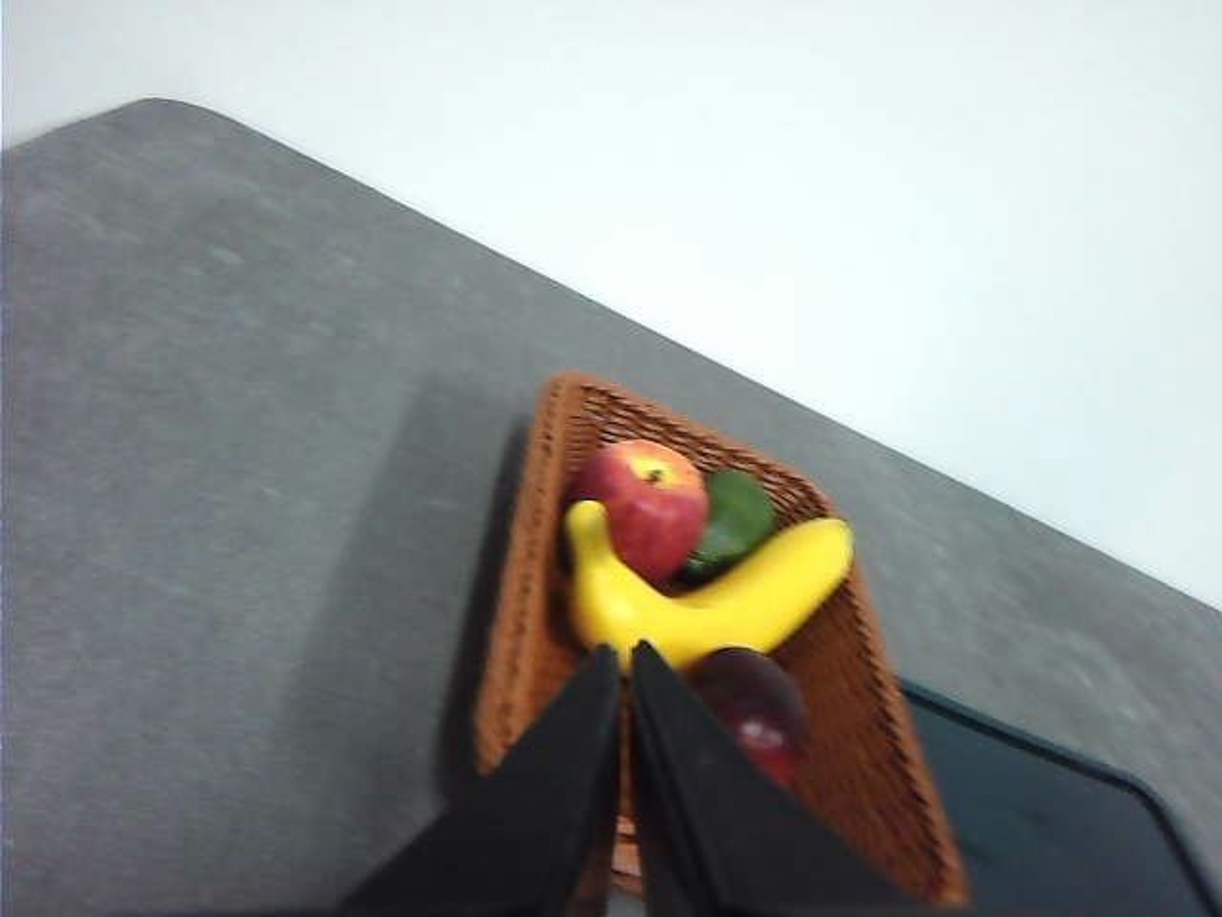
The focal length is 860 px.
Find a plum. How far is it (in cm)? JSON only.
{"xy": [755, 709], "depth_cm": 33.3}
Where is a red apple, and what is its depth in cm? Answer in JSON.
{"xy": [644, 503], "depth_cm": 39.8}
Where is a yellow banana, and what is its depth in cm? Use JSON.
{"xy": [711, 602], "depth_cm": 39.9}
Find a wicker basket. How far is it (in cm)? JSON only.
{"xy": [518, 631], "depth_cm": 30.9}
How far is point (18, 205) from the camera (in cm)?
46.6
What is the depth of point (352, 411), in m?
0.47
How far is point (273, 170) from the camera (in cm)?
65.5
